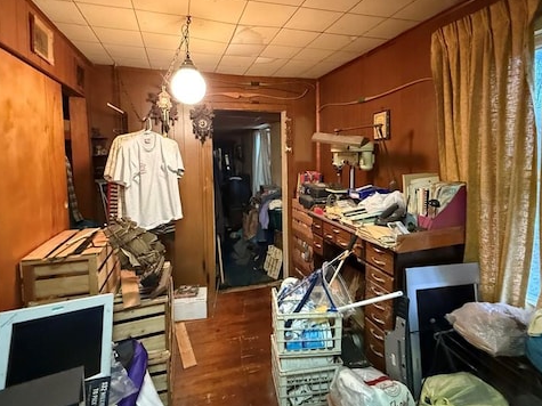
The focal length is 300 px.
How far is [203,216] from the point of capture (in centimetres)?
344

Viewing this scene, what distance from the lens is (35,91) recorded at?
1783 millimetres

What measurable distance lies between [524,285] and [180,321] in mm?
2687

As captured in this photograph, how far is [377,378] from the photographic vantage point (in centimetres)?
170

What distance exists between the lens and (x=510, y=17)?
1470mm

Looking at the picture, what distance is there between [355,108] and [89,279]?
8.75ft

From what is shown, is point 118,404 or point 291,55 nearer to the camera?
point 118,404

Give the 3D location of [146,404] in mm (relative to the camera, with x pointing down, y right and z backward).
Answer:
(1043, -653, -1659)

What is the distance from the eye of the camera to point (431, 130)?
2126 mm

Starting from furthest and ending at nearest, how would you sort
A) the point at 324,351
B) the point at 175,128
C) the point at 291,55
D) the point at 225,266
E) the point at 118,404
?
the point at 225,266
the point at 175,128
the point at 291,55
the point at 324,351
the point at 118,404

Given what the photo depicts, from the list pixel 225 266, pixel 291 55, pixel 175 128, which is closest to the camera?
pixel 291 55

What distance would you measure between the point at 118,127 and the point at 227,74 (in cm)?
134

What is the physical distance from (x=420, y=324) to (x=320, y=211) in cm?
115

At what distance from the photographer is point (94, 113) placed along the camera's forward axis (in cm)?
293

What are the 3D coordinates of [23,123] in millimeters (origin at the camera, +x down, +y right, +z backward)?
(-460, -1417, -1648)

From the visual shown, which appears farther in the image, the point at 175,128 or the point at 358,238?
the point at 175,128

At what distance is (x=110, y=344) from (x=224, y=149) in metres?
5.38

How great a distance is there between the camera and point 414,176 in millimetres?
2102

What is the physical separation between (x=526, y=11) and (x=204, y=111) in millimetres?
2696

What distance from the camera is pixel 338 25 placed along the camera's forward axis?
2080mm

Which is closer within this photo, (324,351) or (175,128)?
(324,351)

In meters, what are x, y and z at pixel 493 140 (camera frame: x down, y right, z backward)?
(-0.36, 1.26, -1.67)

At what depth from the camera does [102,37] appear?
86.9 inches
